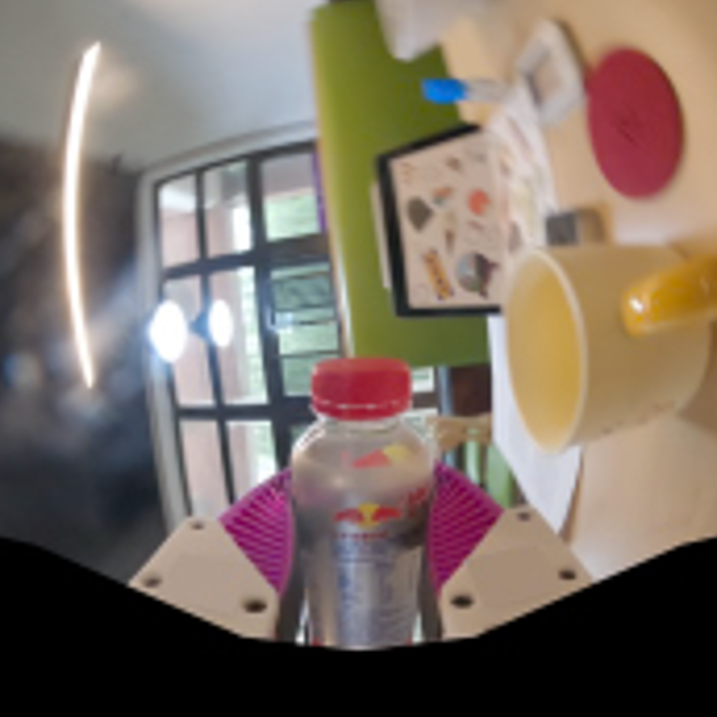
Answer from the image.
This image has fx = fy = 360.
Prompt: Can you tell me which is farther away, the spot at pixel (168,464) or the yellow mug at (606,343)? Tell me briefly.
Response: the spot at pixel (168,464)

Prompt: Find the depth of the spot at pixel (81,168). In feet, please. Tell me briefly.
Response: It's about 6.7 ft away.

Prompt: Estimate the true distance between the yellow mug at (606,343) and the spot at pixel (302,235). In feet, please. Tell me briefly.
Response: About 10.0 ft apart.

Prompt: Along the viewing direction, how far away is the spot at pixel (72,352) in feet? Tell me briefly.
Response: Around 7.1 ft.

Prompt: Estimate the camera's range to the spot at pixel (548,77). In feet, please. Tell me briefly.
Response: About 0.6 ft from the camera.

Prompt: Which of the two, the spot at pixel (610,164) or the spot at pixel (114,385), is further from the camera? Tell me briefly.
Response: It would be the spot at pixel (114,385).

Prompt: What distance is the spot at pixel (302,235) from the camera at in feet? Tell me briefly.
Response: Close to 9.6 ft.

